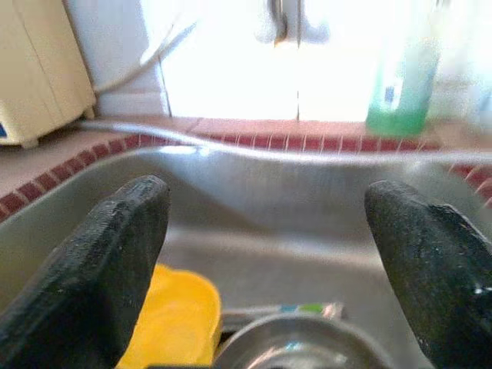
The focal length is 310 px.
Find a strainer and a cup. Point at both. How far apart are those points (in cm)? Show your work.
Strainer: pixel (292, 347), depth ≈ 29.1 cm
Cup: pixel (173, 324), depth ≈ 27.9 cm
Difference across the image ≈ 11.5 cm
Depth difference = 29.1 - 27.9 = 1.2 cm
Total distance = sqrt(difference across the image^2 + depth difference^2) = sqrt(11.5^2 + 1.2^2) = 11.6 cm
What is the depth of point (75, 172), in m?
0.35
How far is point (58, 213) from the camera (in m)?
0.33
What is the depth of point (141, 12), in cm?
40.0
